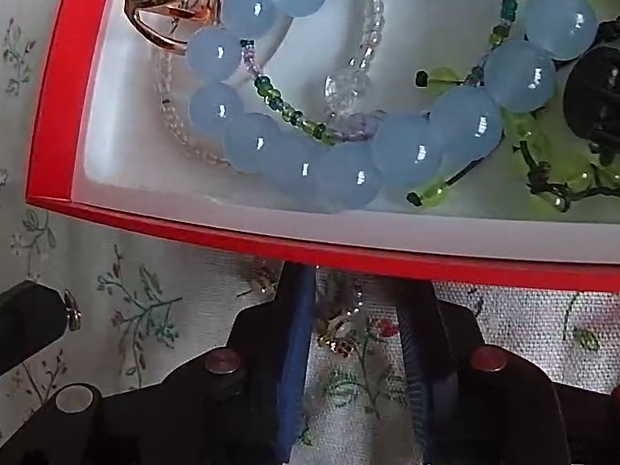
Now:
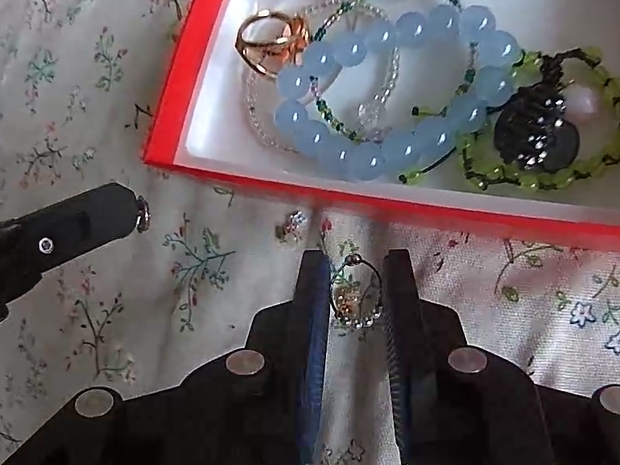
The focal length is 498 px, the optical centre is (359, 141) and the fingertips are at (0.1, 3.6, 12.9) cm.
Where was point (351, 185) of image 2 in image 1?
[332, 223]
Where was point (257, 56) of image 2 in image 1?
[163, 21]
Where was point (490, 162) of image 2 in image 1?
[569, 159]
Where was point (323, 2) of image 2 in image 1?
out of view
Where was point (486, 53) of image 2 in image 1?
out of view
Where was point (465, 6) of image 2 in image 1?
out of view
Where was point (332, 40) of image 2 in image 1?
out of view
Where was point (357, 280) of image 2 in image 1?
[353, 331]
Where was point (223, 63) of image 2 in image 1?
[124, 41]
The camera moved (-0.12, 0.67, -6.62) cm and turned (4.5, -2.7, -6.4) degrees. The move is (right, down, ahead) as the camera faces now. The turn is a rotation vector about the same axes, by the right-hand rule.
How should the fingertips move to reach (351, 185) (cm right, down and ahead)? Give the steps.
In image 1: (332, 223)
Lens distortion: small
With the camera's turn undone = (332, 223) rotated by (-4.5, 2.7, 6.4) degrees = (344, 261)
Disparity in y = 261 - 185 = 76 px
Pixels from centre = 261 - 141 = 120 px
Depth = (focal length × move down - pixels from centre × move ahead) / disparity = (498 × 0.67 - 120 × (-6.62)) / 76 = (333.66 - (-794.4)) / 76 = 1128.06 / 76 = 14.8 cm
Right of the camera = (x - centre x) × depth / focal length = (351 - 359) × 14.8 / 498 = -0.2 cm
Down from the camera = (y - centre y) × depth / focal length = (185 - 141) × 14.8 / 498 = 1.3 cm
From the fingertips = (right, down, depth) - fingertips = (-0.2, 1.3, 14.8) - (0.1, 3.6, 12.9) = (-0.3, -2.3, 1.9) cm
If I closed now, would that point be between the fingertips? no
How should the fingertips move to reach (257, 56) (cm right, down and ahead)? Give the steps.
In image 1: (163, 21)
Lens distortion: too large to triangulate
Depth by eye ≈ 18.8 cm
Right of the camera ≈ -4.0 cm
Down from the camera ≈ -3.3 cm
From the fingertips = (right, down, depth) - fingertips = (-4.0, -3.3, 18.8) - (0.1, 3.6, 12.9) = (-4.1, -6.9, 5.9) cm
If I closed now, would that point be between the fingertips? no
